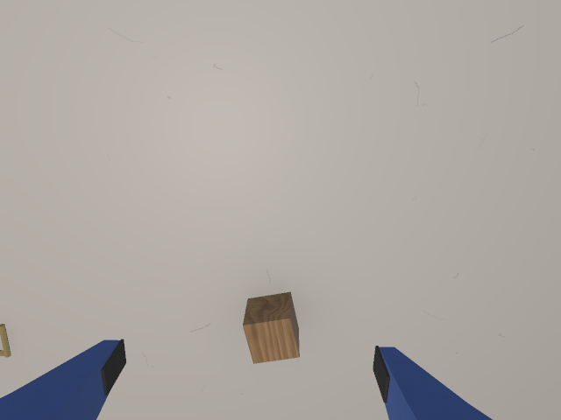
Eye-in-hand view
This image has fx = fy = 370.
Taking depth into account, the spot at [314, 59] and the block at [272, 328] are 12.9 cm apart.
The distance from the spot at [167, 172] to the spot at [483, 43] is 15.5 cm.
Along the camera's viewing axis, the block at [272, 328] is 18.6 cm out.
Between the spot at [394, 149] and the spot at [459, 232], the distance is 5.7 cm.
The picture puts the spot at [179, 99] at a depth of 17.3 cm.
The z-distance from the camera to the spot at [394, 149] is 17.8 cm.
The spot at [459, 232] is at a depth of 19.2 cm.
